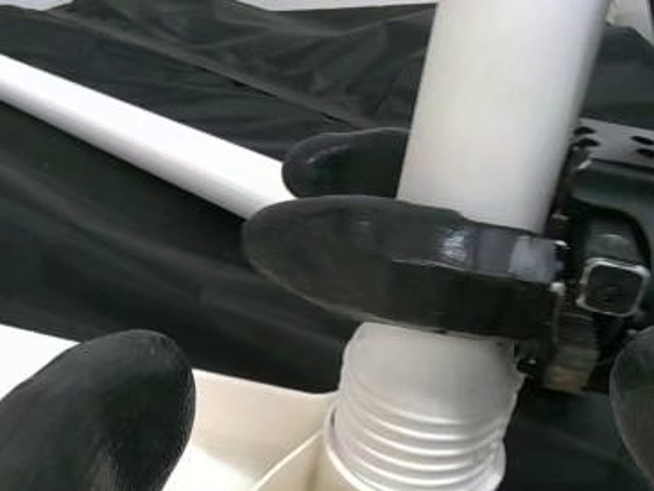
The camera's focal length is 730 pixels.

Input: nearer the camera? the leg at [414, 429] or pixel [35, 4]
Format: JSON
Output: {"result": "leg at [414, 429]"}
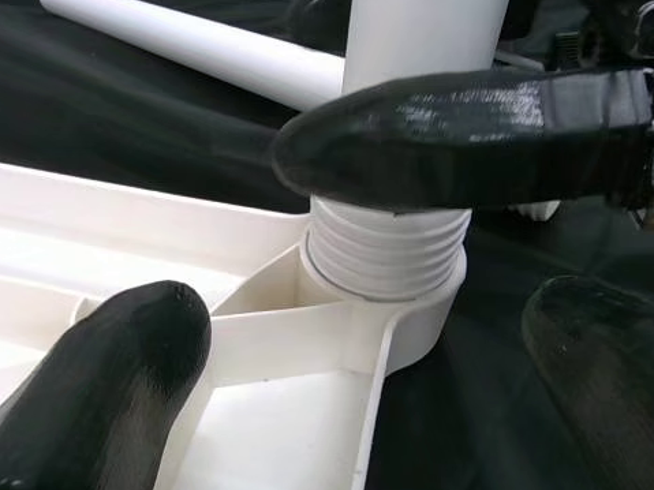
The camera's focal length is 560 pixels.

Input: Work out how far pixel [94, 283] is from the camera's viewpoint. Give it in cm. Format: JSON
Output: {"result_cm": 22.2}
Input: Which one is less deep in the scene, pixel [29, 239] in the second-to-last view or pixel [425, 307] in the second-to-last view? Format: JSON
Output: {"result": "pixel [425, 307] in the second-to-last view"}
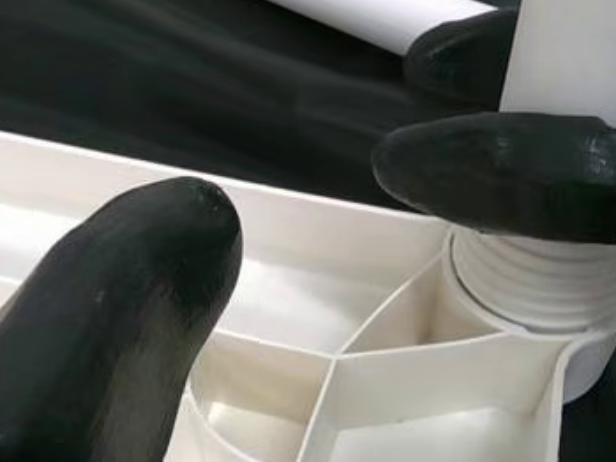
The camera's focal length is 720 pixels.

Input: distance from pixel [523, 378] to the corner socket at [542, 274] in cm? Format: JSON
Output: {"result_cm": 3.4}
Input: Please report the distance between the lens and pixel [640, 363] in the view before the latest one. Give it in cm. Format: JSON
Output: {"result_cm": 7.0}
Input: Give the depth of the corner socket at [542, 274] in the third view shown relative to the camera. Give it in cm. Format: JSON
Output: {"result_cm": 17.2}
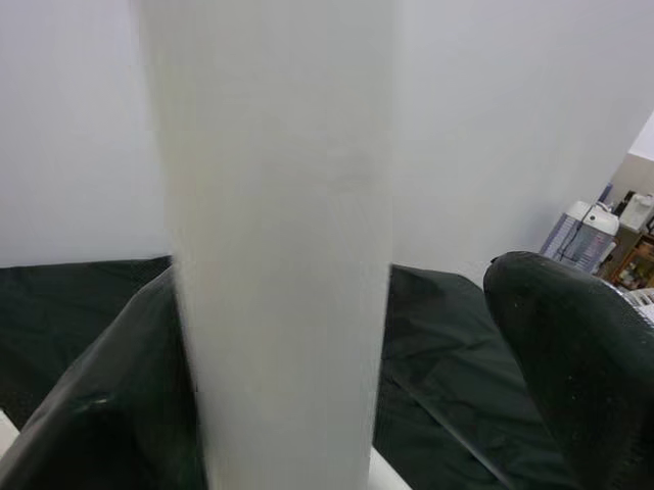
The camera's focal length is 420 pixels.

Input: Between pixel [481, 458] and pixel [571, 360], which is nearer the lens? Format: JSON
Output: {"result": "pixel [571, 360]"}
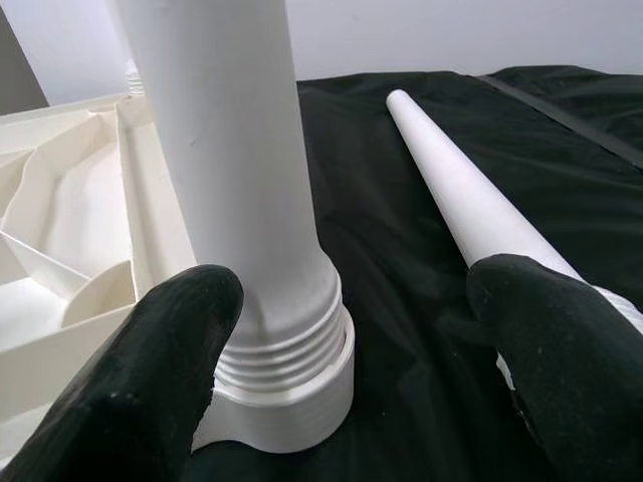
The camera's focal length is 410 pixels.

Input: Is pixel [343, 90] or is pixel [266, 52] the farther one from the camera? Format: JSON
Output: {"result": "pixel [343, 90]"}
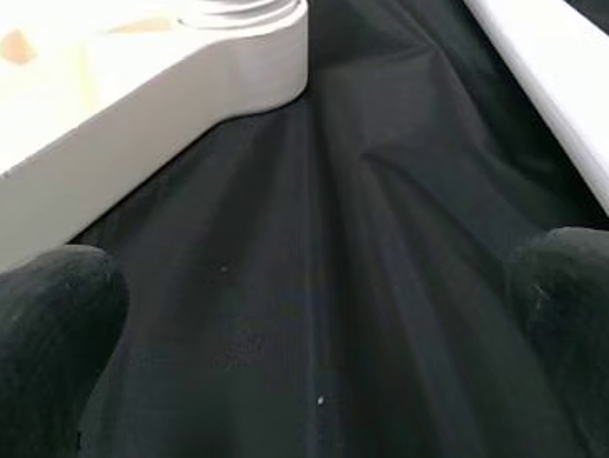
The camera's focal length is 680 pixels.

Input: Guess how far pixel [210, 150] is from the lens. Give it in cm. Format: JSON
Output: {"result_cm": 26.0}
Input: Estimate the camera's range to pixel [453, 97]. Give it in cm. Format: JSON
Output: {"result_cm": 27.6}
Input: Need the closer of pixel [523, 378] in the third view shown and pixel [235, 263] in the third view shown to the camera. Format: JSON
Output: {"result": "pixel [235, 263] in the third view shown"}
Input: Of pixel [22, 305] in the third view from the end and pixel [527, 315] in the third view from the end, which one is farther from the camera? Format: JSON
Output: {"result": "pixel [22, 305] in the third view from the end"}
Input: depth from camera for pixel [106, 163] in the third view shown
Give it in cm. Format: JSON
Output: {"result_cm": 24.4}
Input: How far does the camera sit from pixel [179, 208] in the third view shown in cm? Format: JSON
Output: {"result_cm": 8.9}
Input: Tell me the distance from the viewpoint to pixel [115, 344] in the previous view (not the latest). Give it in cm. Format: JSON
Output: {"result_cm": 6.5}
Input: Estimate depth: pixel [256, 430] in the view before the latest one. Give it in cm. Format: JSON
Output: {"result_cm": 12.6}
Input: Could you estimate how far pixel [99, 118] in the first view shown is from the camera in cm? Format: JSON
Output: {"result_cm": 44.4}
